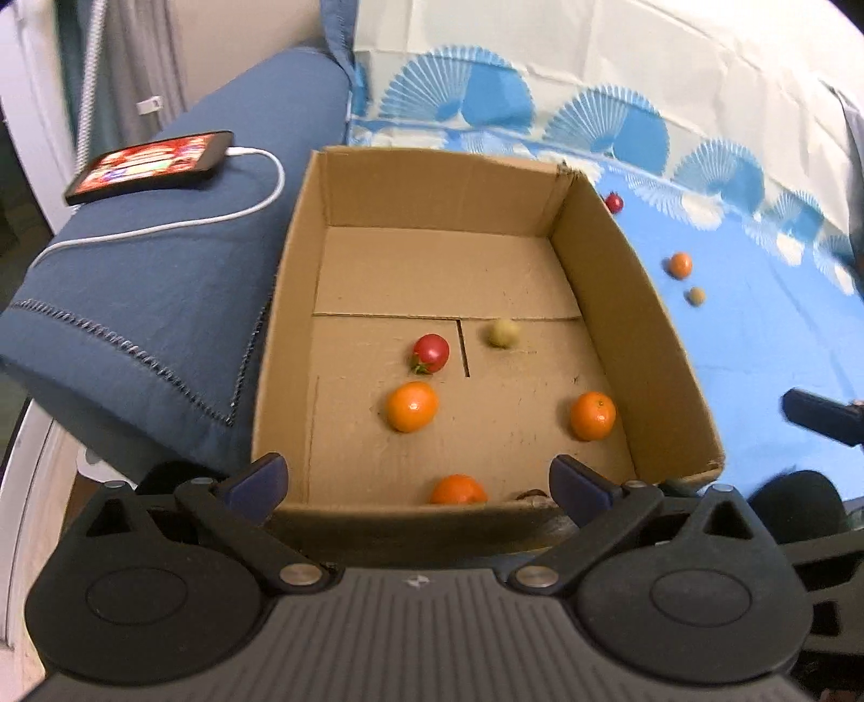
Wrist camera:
Okay, the cardboard box versus the light blue cloth: which one's closer to the camera?
Answer:
From the camera's viewpoint, the closer of the cardboard box and the light blue cloth is the cardboard box.
Out of the dark blue cushion and the pale yellow fruit, which is closer in?
Answer:
Weighing the dark blue cushion against the pale yellow fruit for camera distance, the nearer is the dark blue cushion.
For my lab report, what is the width of the red tomato?
Answer:
The red tomato is roughly 0.032 metres across.
I want to know how far the red tomato is from the camera.
Answer:
The distance from the camera to the red tomato comes out to 0.327 metres.
